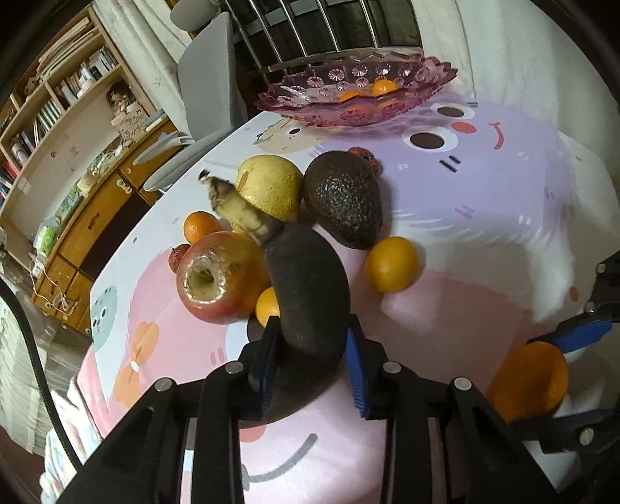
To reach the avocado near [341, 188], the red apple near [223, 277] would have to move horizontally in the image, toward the right.
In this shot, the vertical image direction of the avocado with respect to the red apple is up.
